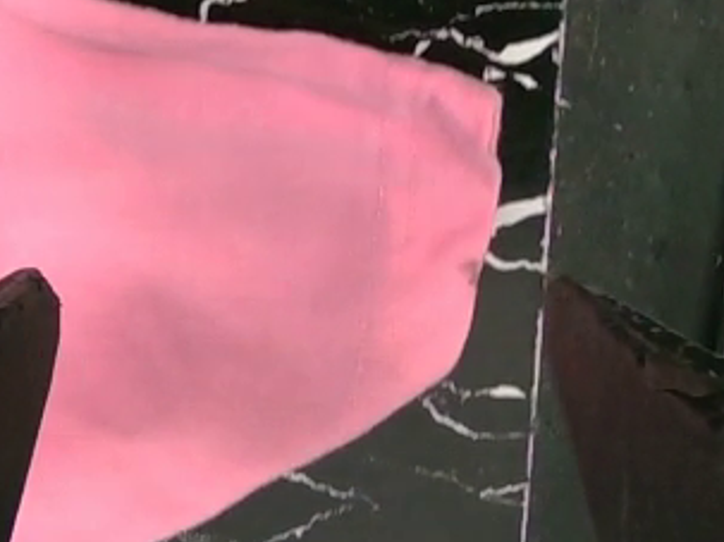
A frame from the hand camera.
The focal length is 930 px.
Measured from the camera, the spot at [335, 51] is 16.8 cm away.
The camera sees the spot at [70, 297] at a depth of 20.2 cm.
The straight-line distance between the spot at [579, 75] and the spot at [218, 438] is 10.8 cm.
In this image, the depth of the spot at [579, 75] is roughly 18.3 cm.
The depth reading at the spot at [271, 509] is 24.6 cm.
